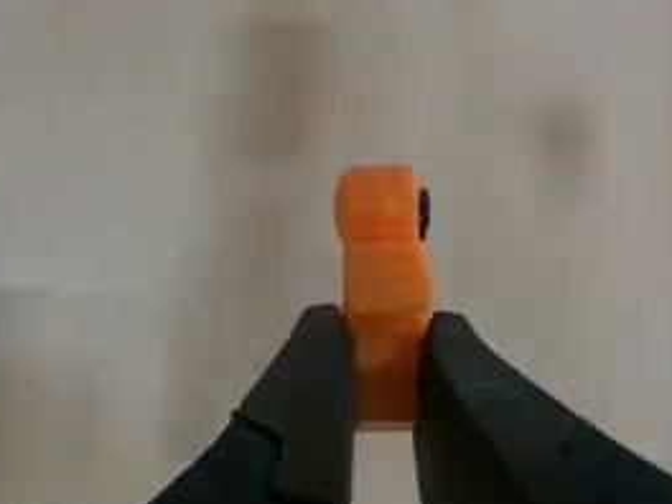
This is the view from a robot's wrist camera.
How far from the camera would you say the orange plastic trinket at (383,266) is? Its depth is about 10.5 centimeters.
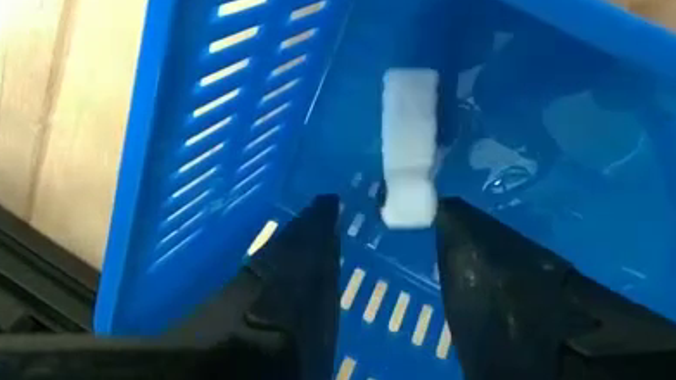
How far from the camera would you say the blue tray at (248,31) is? Its depth is about 10.4 centimeters.
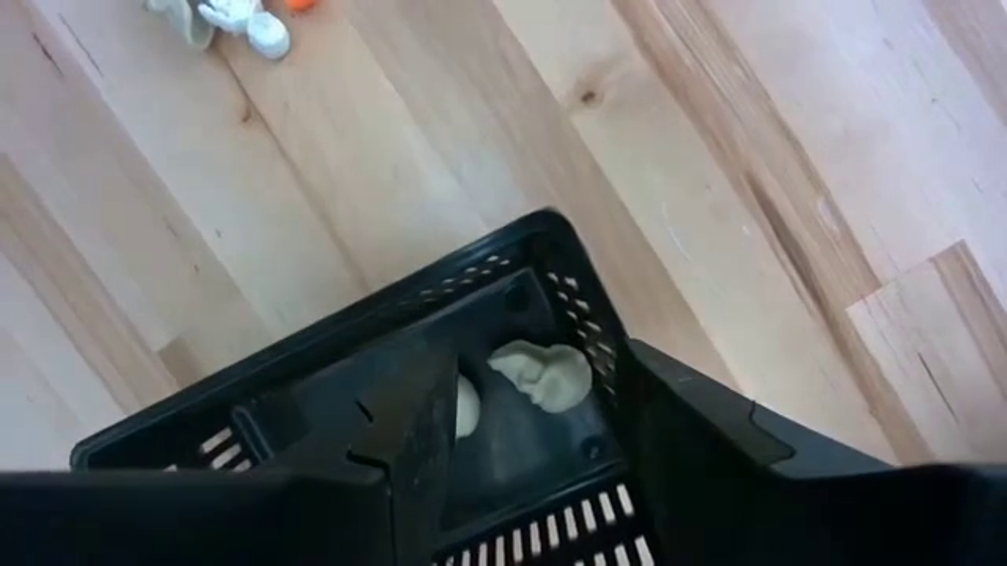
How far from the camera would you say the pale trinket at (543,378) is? Its depth is about 16.9 centimeters.
